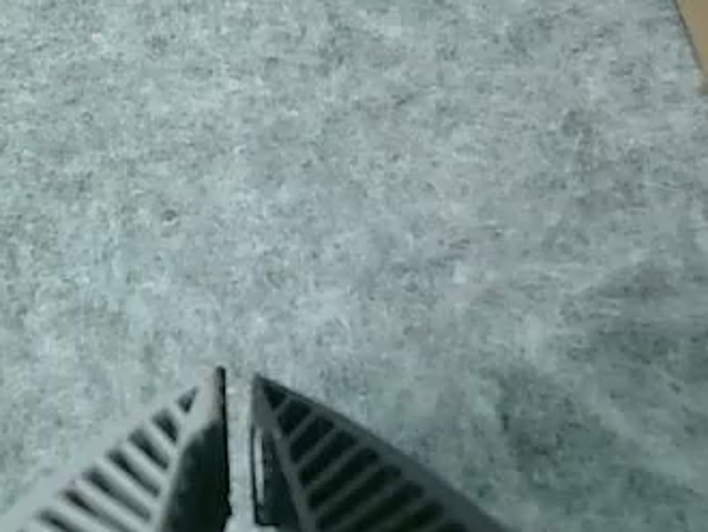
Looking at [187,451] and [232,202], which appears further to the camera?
[232,202]

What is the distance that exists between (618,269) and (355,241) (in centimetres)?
5.0

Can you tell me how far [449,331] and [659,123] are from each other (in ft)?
0.204

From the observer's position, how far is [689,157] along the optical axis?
19.1 centimetres

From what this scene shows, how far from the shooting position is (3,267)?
0.191 metres

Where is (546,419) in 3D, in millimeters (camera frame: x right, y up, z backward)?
(34, -27, -171)

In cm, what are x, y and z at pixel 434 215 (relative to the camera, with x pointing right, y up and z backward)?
(1.6, 1.0, -18.9)

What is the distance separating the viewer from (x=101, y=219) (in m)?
0.194

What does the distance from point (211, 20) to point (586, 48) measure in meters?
0.081

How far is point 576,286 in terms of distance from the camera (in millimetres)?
182

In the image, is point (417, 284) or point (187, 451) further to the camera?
point (417, 284)

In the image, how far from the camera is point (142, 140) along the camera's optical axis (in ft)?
0.659

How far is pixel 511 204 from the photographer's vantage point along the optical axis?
0.621 feet

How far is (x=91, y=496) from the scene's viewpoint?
99 millimetres

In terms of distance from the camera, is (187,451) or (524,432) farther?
(524,432)

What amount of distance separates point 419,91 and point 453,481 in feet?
0.266

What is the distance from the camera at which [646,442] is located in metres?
0.170

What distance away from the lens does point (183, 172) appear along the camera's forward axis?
0.197 metres

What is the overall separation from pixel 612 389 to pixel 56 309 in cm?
10.5

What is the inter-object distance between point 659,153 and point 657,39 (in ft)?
0.093

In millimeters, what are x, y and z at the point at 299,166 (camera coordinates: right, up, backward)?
(-11, 20, -196)
